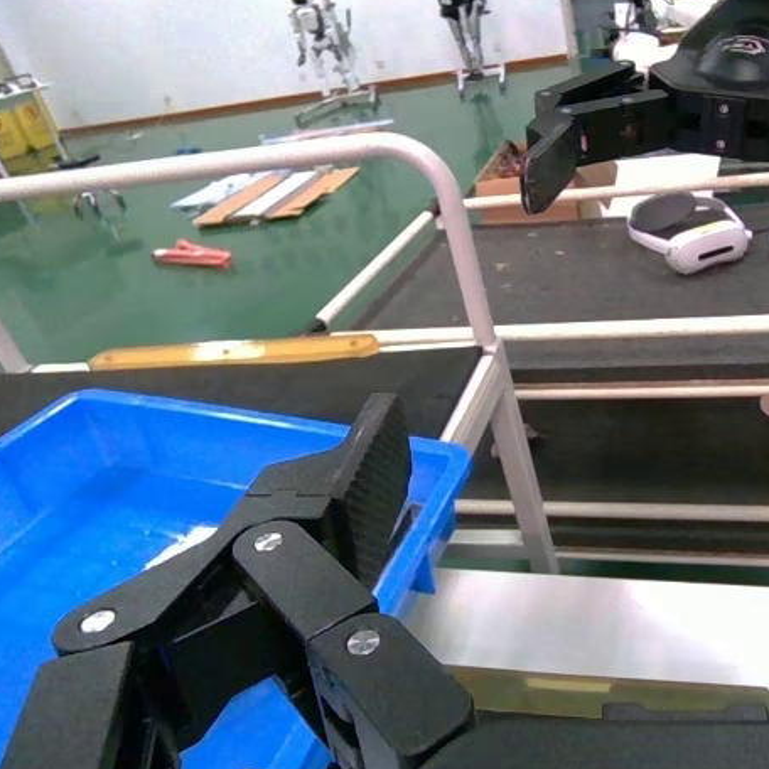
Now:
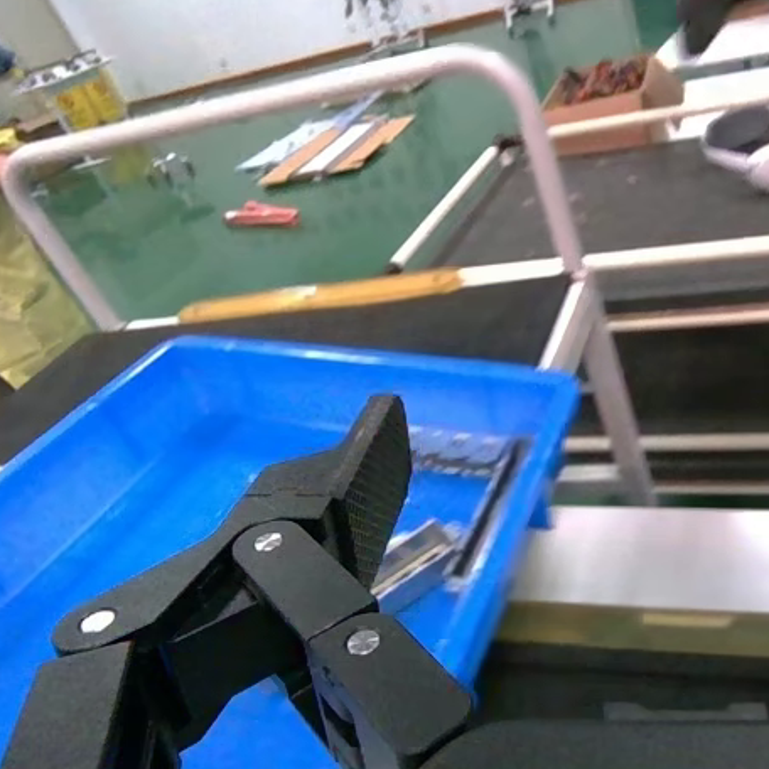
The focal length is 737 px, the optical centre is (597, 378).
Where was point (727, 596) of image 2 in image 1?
[613, 662]
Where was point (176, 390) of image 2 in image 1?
[77, 443]
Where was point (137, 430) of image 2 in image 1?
[33, 482]
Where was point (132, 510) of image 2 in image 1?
[18, 561]
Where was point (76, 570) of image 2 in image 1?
out of view
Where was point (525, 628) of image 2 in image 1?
hidden
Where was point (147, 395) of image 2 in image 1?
[47, 447]
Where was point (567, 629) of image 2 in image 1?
hidden
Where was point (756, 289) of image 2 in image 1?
[664, 367]
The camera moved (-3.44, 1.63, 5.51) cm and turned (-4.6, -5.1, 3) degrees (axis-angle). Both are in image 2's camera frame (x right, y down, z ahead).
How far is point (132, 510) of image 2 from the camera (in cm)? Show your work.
Same point in image 1: (18, 561)
Lens distortion: small
Corrected for the turn = (18, 561) rotated by (4.6, 5.1, -3) degrees = (134, 516)
Disparity in y = 516 - 510 = 6 px, too small to triangulate
Estimated depth ≈ 53.1 cm
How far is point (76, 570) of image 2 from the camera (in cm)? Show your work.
Same point in image 1: out of view, so can't triangulate
Estimated depth ≈ 48.8 cm
